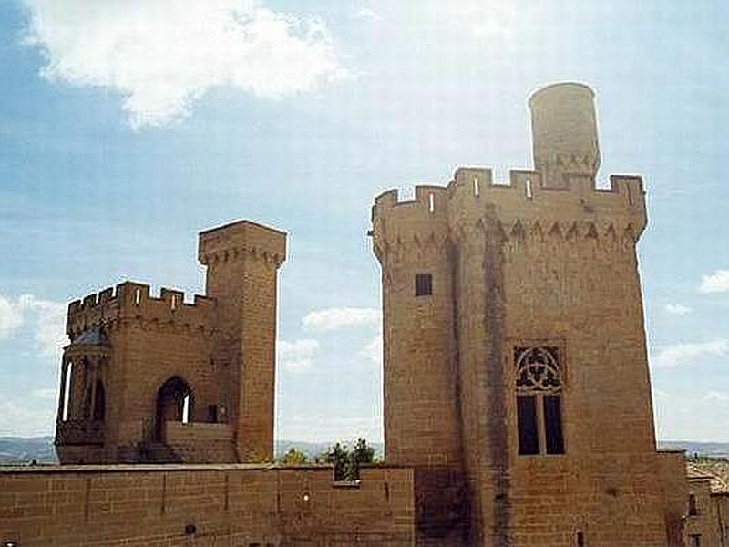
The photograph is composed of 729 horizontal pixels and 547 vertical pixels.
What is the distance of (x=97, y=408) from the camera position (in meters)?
28.0

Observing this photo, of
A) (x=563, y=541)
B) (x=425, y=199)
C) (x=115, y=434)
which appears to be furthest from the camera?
(x=115, y=434)

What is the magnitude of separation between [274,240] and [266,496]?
17.2 meters

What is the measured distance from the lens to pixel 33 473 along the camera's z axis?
34.9 feet

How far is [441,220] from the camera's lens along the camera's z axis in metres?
19.0

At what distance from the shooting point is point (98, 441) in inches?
1069

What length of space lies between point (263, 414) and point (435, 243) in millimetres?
13622

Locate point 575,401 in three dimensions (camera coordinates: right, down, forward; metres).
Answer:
(4.93, 2.99, 16.83)

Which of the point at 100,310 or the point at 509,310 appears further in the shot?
the point at 100,310

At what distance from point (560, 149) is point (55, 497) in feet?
49.6

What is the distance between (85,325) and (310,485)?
18004mm

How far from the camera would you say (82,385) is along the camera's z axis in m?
27.7

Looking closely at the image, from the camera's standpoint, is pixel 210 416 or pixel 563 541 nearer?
pixel 563 541

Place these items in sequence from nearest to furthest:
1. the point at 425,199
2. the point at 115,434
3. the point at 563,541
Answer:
the point at 563,541 → the point at 425,199 → the point at 115,434

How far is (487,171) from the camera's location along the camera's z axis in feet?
59.1

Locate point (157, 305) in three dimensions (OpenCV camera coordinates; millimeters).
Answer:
(-8137, 1270, 28250)

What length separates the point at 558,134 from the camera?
1994 centimetres

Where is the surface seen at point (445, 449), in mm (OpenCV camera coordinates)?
(1949, 4260, 17391)

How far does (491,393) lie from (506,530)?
9.71ft

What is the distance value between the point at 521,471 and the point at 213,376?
16.4 meters

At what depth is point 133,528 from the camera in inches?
478

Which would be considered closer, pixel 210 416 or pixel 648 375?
pixel 648 375

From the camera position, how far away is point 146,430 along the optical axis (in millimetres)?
26875
